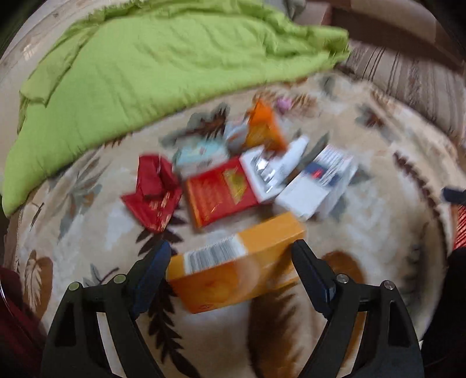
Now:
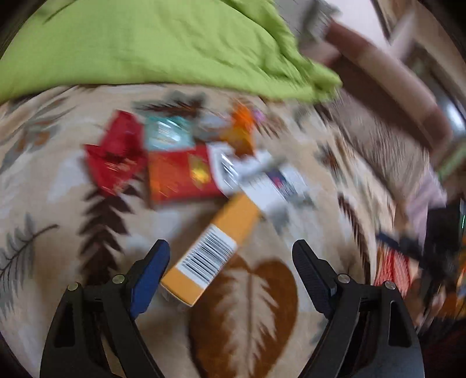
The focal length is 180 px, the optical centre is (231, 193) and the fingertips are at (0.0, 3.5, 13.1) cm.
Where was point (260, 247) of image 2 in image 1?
[319, 242]
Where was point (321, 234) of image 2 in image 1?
[384, 206]
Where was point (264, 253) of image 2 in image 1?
[325, 248]
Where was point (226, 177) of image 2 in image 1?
[266, 180]
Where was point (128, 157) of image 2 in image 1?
[165, 192]
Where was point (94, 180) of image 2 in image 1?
[140, 222]
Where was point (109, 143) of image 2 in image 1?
[142, 186]
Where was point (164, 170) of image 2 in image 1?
[201, 194]
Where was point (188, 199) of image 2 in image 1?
[232, 215]
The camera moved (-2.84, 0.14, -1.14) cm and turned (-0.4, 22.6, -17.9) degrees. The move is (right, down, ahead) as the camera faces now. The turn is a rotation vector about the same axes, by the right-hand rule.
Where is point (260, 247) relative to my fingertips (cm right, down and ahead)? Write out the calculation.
Match in image 1: (319, 242)
Lens distortion: too large to triangulate
Estimated depth ≈ 17.9 cm
Right of the camera ≈ 3.0 cm
Down from the camera ≈ 5.6 cm
From the fingertips = (right, down, depth) - fingertips = (3.0, 5.6, 17.9) - (0.0, 3.5, 13.1) = (3.0, 2.1, 4.8) cm
Would closing now pinch that exact spot? no
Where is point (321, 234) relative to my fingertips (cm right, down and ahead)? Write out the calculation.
Match in image 1: (384, 206)
Lens distortion: too large to triangulate
Estimated depth ≈ 22.7 cm
Right of the camera ≈ 12.7 cm
Down from the camera ≈ 5.8 cm
From the fingertips = (right, down, depth) - fingertips = (12.7, 5.8, 22.7) - (0.0, 3.5, 13.1) = (12.7, 2.3, 9.6) cm
Would closing now pinch that exact spot? no
